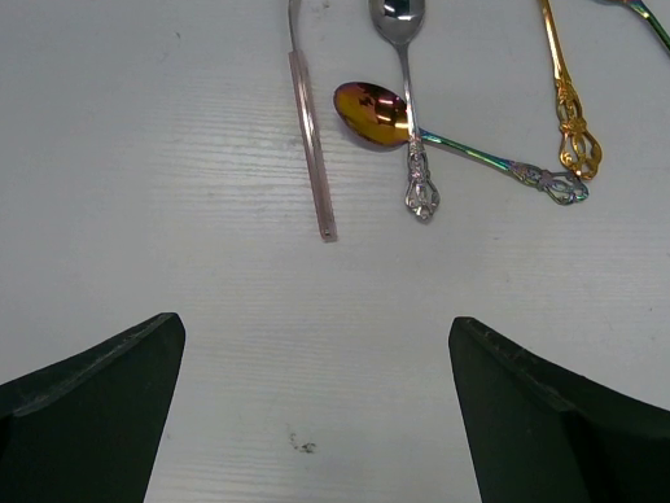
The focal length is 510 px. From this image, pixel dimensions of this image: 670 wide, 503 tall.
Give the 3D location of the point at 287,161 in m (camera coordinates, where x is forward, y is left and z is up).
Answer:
(0.312, 0.029, 0.055)

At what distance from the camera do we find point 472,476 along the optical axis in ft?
0.96

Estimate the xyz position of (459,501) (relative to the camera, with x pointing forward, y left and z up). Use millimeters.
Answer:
(292, -73, -147)

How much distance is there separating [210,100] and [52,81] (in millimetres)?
101

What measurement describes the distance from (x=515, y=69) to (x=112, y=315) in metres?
0.29

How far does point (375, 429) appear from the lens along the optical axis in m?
0.30

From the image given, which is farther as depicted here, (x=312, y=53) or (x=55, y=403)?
(x=312, y=53)

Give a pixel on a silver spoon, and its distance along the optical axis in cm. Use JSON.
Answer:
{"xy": [401, 27], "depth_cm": 31.1}

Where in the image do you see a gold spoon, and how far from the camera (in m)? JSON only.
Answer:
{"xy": [372, 113], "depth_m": 0.299}

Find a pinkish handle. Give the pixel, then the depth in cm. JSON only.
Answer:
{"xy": [310, 131], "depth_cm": 31.0}

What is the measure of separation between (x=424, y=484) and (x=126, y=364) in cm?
23.6

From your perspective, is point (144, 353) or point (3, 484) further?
point (144, 353)

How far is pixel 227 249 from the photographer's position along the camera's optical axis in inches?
12.09

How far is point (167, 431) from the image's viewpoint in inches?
11.68

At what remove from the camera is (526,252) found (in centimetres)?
30.6

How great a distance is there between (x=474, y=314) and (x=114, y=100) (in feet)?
0.85

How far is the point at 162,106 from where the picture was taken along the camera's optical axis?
1.037 feet

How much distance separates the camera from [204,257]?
30.7 cm

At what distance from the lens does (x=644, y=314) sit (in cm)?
30.2

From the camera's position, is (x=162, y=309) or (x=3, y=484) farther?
(x=162, y=309)

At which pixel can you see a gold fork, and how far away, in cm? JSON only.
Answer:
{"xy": [556, 66], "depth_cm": 31.6}
